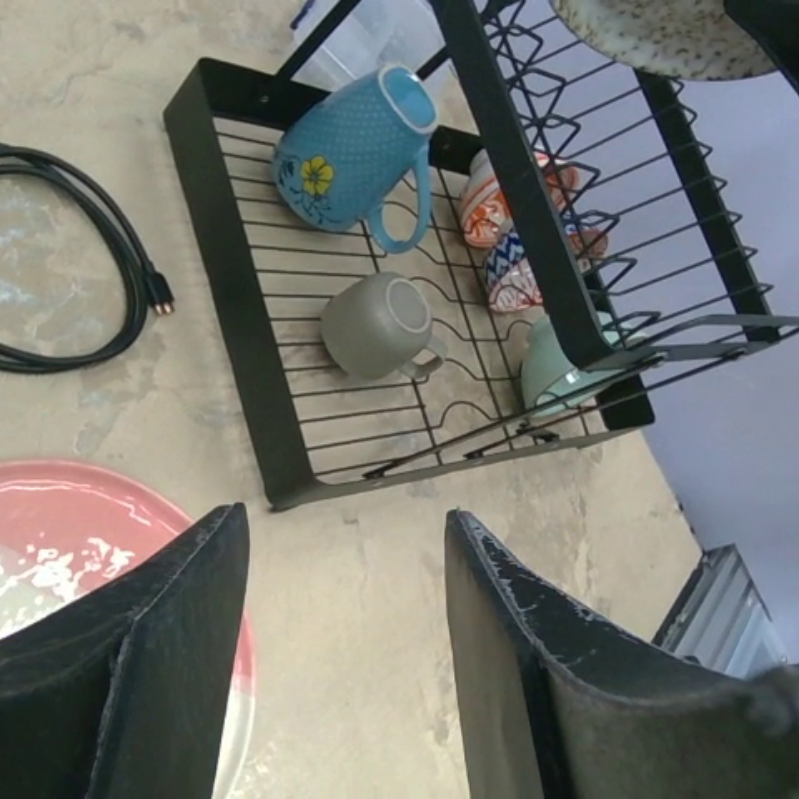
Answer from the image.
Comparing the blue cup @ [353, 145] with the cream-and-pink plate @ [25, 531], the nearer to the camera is the cream-and-pink plate.
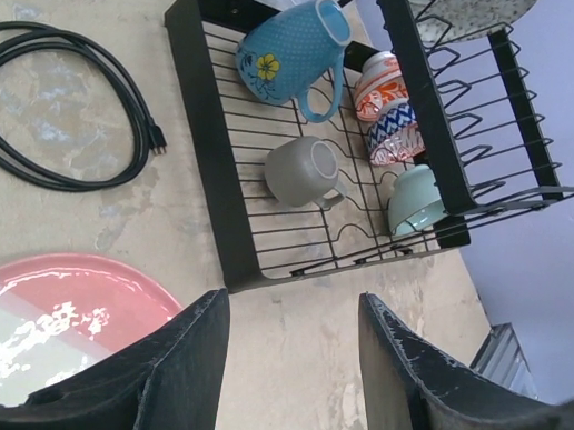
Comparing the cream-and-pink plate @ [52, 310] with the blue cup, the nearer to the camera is the cream-and-pink plate.
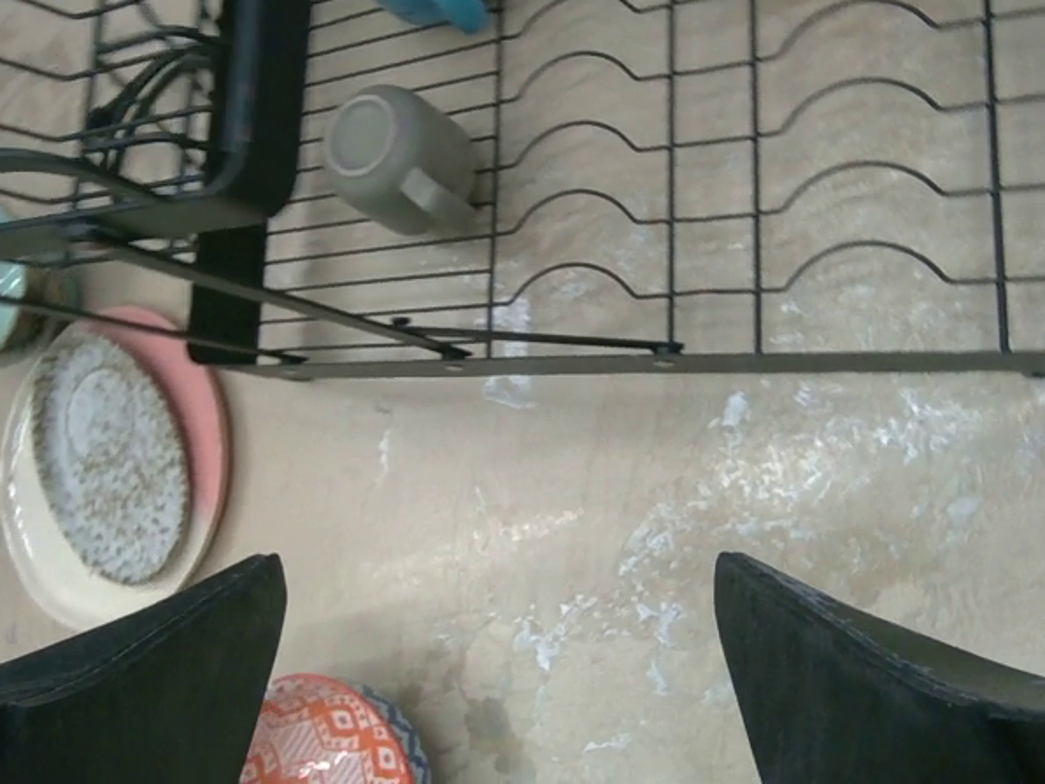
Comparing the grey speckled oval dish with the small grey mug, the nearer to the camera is the small grey mug.
